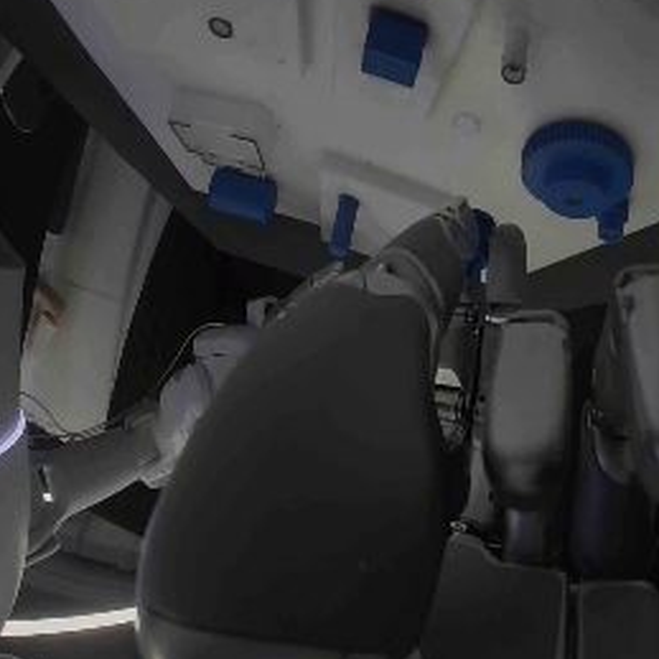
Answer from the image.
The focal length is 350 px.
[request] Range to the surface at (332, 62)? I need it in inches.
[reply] The camera is 6.0 inches from the surface at (332, 62).
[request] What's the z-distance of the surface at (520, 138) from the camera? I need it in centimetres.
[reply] Approximately 14.9 centimetres.
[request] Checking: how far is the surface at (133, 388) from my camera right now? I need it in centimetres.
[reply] The camera is 138.2 centimetres from the surface at (133, 388).
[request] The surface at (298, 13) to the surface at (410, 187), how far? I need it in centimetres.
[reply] Roughly 13.1 centimetres in a straight line.
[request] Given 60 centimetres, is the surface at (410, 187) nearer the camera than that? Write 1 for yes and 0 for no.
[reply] 1
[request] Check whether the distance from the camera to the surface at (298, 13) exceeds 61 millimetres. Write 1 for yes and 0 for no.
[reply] 1
